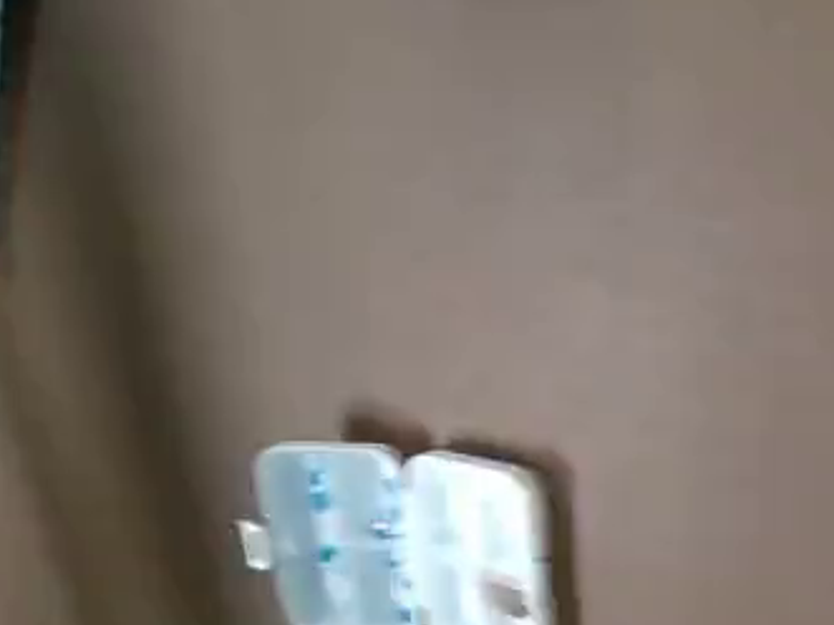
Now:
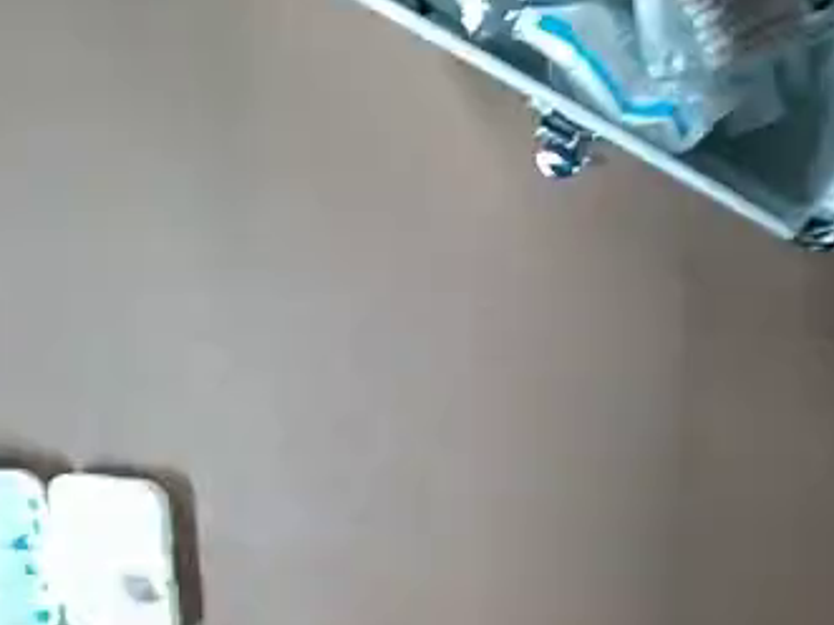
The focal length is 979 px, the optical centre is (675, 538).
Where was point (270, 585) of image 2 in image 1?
[665, 615]
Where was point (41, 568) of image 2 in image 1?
[403, 561]
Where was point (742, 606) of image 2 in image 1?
out of view
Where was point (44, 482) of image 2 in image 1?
[404, 460]
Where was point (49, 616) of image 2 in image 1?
[411, 619]
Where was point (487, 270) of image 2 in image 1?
out of view
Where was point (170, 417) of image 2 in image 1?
[548, 385]
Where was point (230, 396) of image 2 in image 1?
[626, 361]
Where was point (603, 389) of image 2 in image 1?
out of view
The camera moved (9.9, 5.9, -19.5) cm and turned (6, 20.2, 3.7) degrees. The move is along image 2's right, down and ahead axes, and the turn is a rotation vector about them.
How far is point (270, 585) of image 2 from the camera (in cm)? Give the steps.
Same point in image 1: (665, 615)
Lens distortion: small
Corrected for the turn = (665, 615) rotated by (-6, -20.2, -3.7) degrees = (310, 742)
Parallax in y = 742 - 585 = 157 px
Pixels from centre = 742 - 538 = 204 px
Depth = (focal length * move down - pixels from centre * move ahead) / parallax = (979 * 5.9 - 204 * (-19.5)) / 157 = (5776.1 - (-3978)) / 157 = 9754.1 / 157 = 62.1 cm
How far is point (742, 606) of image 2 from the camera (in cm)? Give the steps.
Same point in image 1: out of view, so can't triangulate
Depth by eye ~ 58.8 cm
